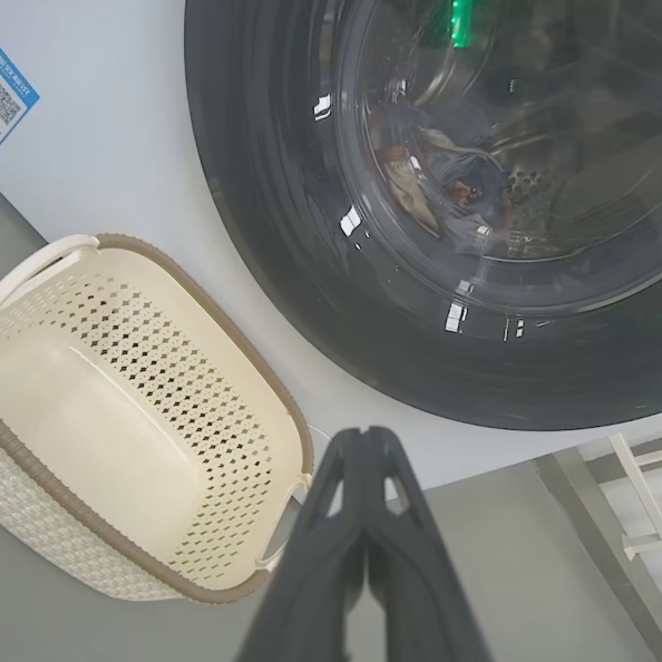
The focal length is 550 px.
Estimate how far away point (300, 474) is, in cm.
52.2
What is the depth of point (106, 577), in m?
0.406
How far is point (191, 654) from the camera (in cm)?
48.9
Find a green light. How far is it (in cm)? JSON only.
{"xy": [461, 10], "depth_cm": 39.0}
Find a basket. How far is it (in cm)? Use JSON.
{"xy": [115, 426], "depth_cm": 52.8}
